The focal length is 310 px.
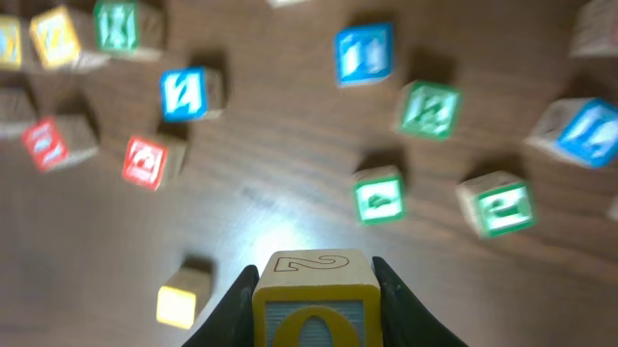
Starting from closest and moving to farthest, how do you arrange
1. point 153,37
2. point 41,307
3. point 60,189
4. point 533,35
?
point 533,35 → point 153,37 → point 60,189 → point 41,307

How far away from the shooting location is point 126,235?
27.4 cm

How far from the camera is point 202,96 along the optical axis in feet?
0.675

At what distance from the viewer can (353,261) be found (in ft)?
0.279

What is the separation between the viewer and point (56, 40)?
211 millimetres

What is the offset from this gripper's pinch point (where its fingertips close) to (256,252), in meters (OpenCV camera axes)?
(-0.041, 0.031, 0.164)

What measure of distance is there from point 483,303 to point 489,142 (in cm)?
12.5

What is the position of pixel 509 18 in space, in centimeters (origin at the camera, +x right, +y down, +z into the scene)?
(12.9, -9.7, 19.7)

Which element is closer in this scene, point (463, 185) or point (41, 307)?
point (463, 185)

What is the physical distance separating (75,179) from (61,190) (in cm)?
1.9

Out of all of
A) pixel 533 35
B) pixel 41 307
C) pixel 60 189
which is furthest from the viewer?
pixel 41 307

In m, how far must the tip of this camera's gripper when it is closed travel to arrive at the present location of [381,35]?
0.151

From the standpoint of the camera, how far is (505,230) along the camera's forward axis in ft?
0.644

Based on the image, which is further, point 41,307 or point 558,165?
point 41,307

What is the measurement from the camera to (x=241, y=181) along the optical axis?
24.7 cm

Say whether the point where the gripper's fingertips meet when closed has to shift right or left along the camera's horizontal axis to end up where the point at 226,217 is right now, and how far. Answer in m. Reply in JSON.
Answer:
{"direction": "left", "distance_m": 0.065}

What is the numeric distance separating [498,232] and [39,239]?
15.05 inches

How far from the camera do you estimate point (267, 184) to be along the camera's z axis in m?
0.244

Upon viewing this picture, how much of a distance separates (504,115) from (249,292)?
0.210m

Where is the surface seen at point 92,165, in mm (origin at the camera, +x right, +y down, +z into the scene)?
(-181, -6, 263)

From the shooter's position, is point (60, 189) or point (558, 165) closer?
point (558, 165)

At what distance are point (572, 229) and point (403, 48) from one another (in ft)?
0.573

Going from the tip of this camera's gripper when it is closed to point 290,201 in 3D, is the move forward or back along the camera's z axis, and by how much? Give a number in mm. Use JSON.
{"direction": "forward", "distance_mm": 150}

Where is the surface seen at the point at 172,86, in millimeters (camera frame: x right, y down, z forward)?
(-88, -57, 207)

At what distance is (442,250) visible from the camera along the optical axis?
9.27 inches

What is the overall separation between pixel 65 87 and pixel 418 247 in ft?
1.011

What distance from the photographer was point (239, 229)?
0.840 feet
